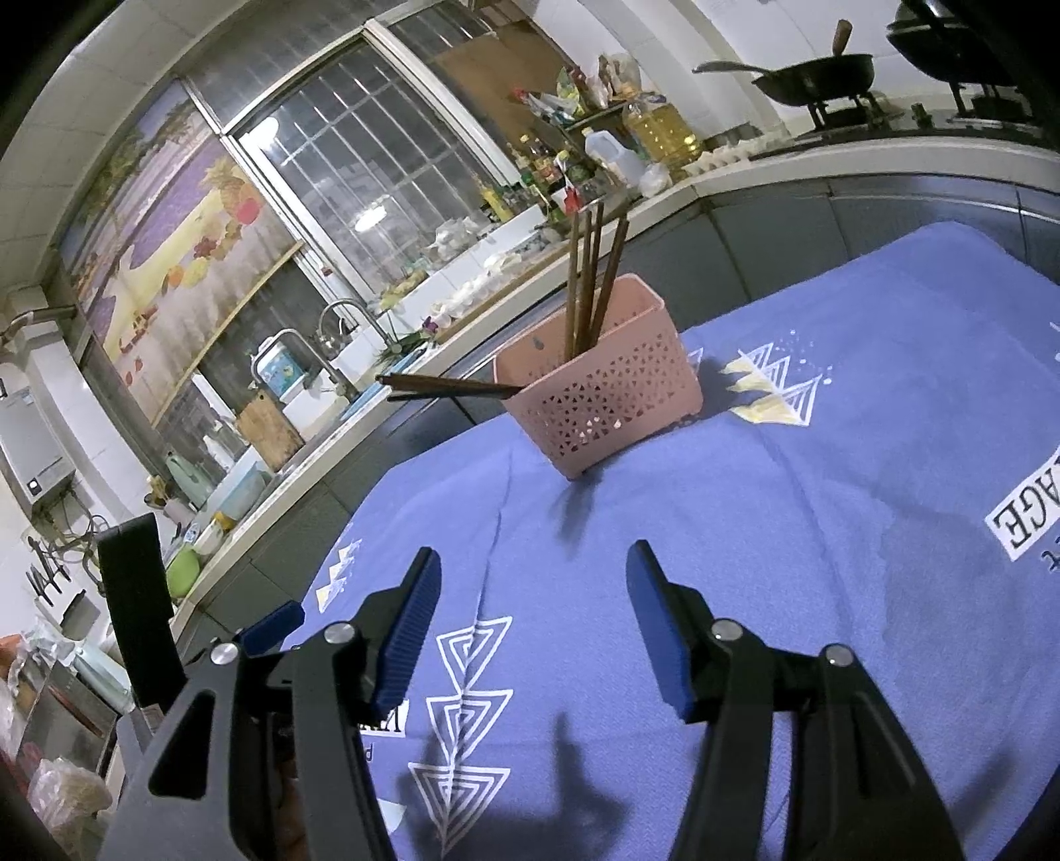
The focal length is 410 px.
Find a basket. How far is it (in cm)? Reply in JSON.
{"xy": [587, 408], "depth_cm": 34.9}
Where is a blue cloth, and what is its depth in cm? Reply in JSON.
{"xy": [841, 524], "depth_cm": 19.1}
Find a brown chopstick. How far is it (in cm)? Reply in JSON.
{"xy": [616, 255], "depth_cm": 25.7}
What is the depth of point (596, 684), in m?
0.221
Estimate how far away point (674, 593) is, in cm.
9.1
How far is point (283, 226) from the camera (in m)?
1.083
